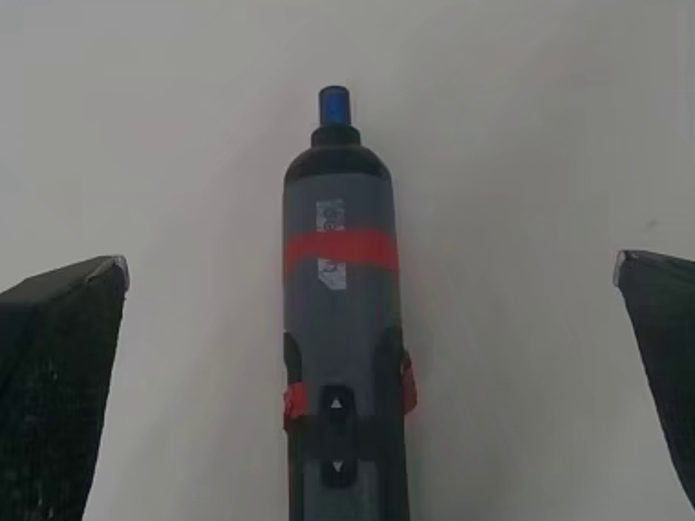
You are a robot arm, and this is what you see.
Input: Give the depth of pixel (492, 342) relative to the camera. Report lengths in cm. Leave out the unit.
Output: 18.5
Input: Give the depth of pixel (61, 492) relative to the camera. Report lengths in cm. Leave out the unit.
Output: 7.7
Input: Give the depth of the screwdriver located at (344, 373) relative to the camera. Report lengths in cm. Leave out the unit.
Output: 16.7
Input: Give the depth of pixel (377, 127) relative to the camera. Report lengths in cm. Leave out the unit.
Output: 21.3
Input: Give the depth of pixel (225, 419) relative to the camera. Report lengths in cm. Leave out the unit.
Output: 18.6
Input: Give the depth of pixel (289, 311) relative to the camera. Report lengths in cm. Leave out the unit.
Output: 17.7
